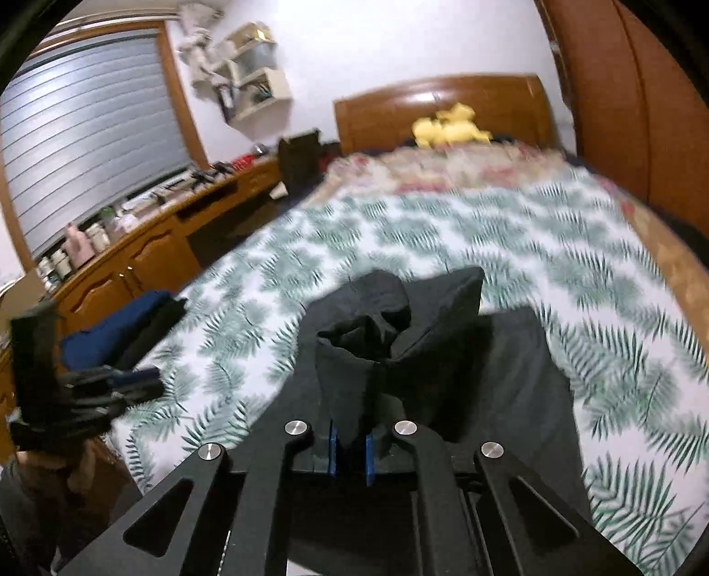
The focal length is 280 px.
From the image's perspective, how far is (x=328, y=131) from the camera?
1871 millimetres

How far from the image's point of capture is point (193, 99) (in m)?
1.493

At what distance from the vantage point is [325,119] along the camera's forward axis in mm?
1827

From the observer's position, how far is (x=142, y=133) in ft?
3.980

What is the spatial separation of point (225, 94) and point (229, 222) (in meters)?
1.238

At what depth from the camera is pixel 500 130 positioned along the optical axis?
142.5 cm

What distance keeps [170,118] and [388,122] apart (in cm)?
153.3

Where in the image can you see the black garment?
(465, 374)

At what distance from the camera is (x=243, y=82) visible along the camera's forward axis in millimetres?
1617

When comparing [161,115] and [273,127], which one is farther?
[273,127]

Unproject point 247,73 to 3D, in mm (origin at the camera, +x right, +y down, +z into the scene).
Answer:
(-806, -1671, 1580)

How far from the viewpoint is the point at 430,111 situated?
1.556 m

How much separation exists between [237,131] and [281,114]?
1.369ft

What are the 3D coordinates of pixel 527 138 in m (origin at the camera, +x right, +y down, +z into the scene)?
(1.115, -0.981, 1.373)

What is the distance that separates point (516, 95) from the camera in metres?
1.272

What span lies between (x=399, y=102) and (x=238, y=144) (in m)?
1.341

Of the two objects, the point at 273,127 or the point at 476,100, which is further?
the point at 273,127

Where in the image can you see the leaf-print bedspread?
[625,355]
